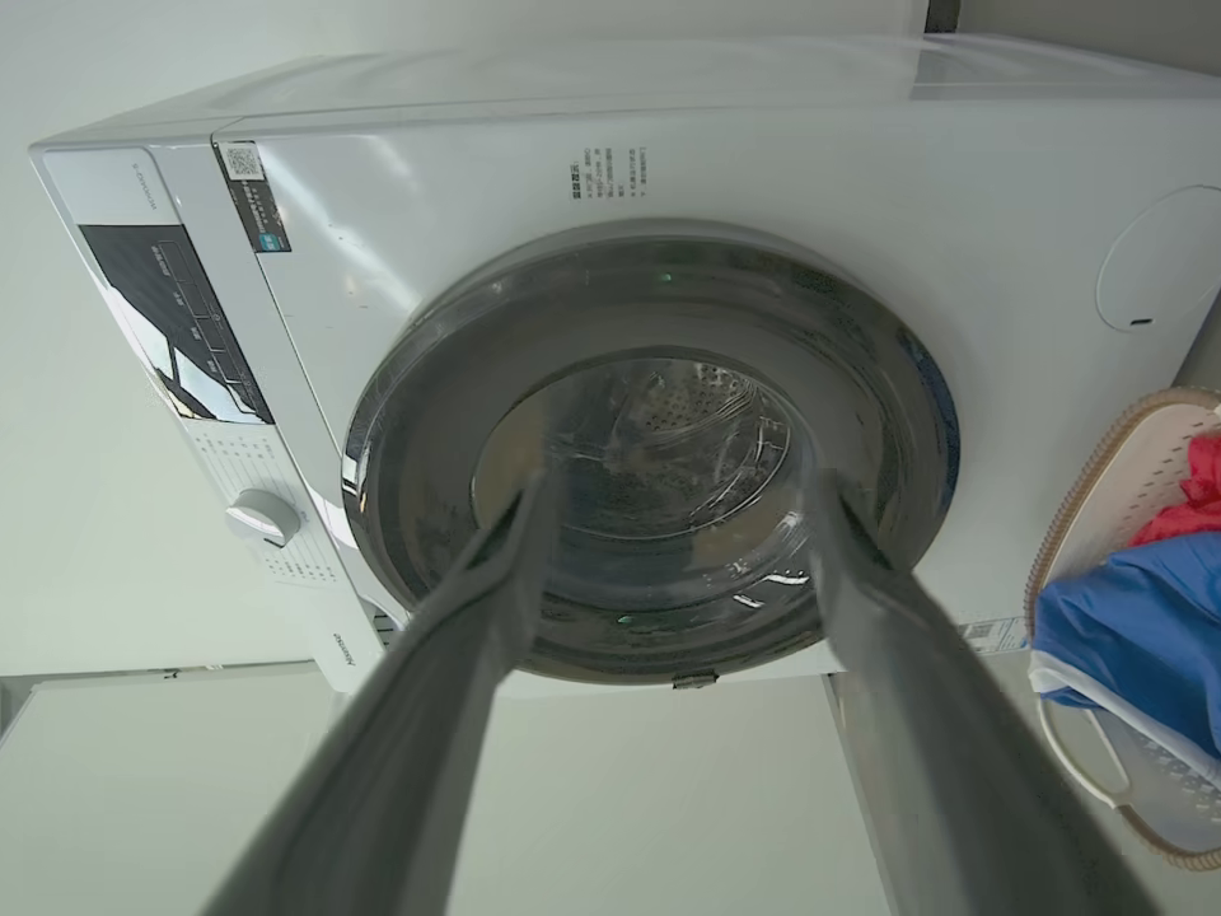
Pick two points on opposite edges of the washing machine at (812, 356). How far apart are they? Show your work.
True size ≈ 81.4 cm
Edges: (156, 389), (1194, 337)
Apparent size = sqrt((1194 - 156)^2 + (389 - 337)^2) = 1039 px
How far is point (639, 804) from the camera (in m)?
1.305
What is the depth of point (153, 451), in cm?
116.5
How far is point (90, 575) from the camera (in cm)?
134.6
